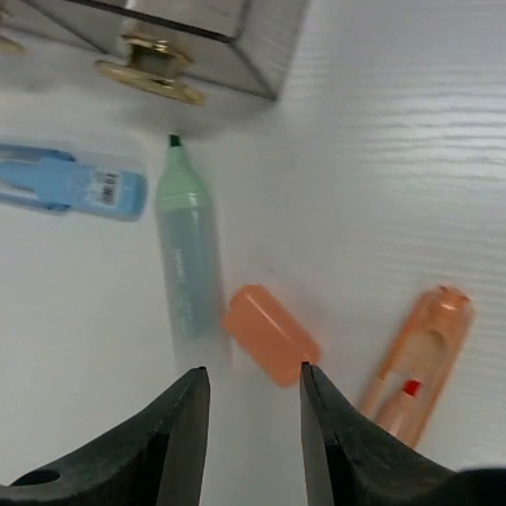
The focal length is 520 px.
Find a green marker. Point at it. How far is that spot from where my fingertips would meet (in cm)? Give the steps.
Where the fingertips would meet: pixel (253, 377), depth ≈ 14.9 cm
Green marker: pixel (183, 200), depth ≈ 21.4 cm
Ahead = object depth - fingertip depth = 21.4 - 14.9 = 6.5 cm
Right of the fingertips ≈ -3.1 cm
Down from the fingertips ≈ -6.4 cm
Straight-line distance = √(ahead² + right² + down²) = √(6.5² + (-3.1)² + (-6.4)²) = 9.6 cm
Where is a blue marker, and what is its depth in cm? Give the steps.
Pixel: (25, 175)
Opposite edges: (23, 204), (35, 147)
Size in pixels = √((35 - 23)² + (204 - 147)²) = 58 px
Actual size ≈ 2.6 cm
Depth = focal length × actual size / size in pixels = 520 × 2.6 / 58 = 23.3 cm
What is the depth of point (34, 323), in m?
0.251
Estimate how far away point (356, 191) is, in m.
0.210
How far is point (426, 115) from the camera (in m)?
0.200
